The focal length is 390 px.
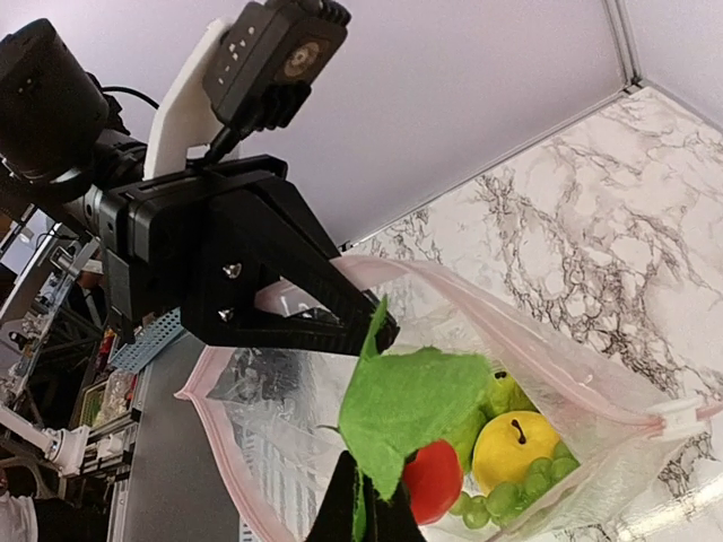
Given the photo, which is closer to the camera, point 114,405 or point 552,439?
point 552,439

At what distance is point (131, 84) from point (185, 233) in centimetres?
55.5

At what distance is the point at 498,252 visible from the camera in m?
0.49

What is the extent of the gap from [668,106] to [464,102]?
34.5cm

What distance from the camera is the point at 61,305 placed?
8.731 feet

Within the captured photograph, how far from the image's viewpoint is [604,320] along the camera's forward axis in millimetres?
350

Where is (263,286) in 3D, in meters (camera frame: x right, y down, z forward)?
(-0.037, 0.008, 0.160)

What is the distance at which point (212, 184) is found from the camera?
13.8 centimetres

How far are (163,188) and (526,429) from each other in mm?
281

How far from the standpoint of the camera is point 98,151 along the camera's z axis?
6.10 inches

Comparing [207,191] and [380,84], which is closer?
[207,191]

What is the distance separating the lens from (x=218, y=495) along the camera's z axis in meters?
0.50

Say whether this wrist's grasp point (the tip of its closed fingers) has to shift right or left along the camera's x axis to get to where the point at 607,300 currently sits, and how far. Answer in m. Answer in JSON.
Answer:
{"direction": "right", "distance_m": 0.276}

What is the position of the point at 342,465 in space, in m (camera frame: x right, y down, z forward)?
(-0.002, 0.046, 0.083)

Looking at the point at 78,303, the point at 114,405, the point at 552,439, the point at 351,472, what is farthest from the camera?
the point at 78,303

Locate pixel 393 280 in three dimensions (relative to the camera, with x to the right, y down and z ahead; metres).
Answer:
(0.015, 0.005, 0.144)

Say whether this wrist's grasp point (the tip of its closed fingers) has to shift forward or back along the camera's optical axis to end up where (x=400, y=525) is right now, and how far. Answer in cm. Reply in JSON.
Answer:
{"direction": "back", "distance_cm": 3.3}

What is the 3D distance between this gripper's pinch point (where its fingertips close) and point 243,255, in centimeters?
8.3

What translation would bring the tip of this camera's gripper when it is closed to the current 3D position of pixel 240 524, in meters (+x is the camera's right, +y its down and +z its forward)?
(-0.158, 0.309, 0.356)

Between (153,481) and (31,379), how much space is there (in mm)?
2528

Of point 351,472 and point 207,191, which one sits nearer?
point 351,472

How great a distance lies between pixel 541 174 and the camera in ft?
1.71

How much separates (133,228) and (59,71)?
0.09m

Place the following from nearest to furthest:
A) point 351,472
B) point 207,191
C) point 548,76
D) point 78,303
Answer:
point 351,472 → point 207,191 → point 548,76 → point 78,303

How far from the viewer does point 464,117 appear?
23.77 inches

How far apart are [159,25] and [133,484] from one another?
0.85m

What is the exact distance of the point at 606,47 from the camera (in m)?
0.51
